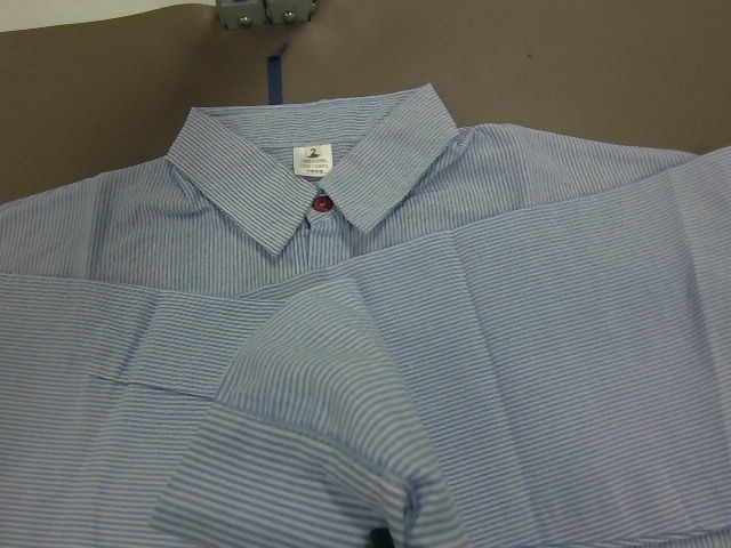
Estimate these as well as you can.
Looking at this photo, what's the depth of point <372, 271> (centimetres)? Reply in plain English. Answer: The range from the camera to point <372, 271> is 31.4 cm.
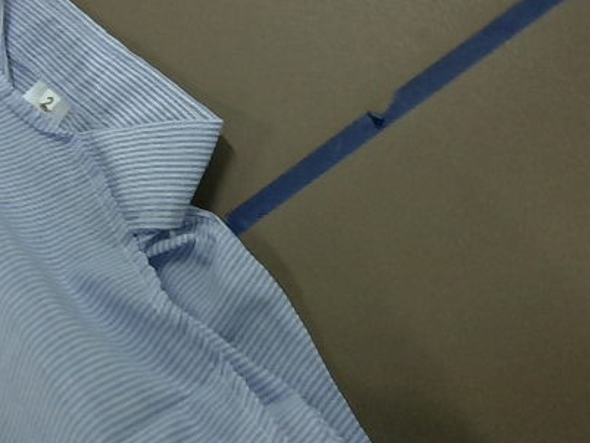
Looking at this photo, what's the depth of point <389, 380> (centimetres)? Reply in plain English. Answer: The range from the camera to point <389, 380> is 23.9 cm.
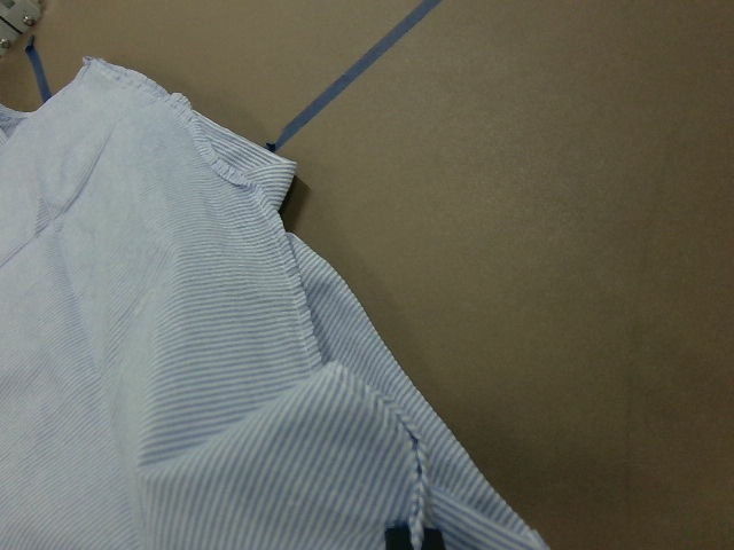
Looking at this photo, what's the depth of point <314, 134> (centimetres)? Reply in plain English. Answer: The range from the camera to point <314, 134> is 29.0 cm.
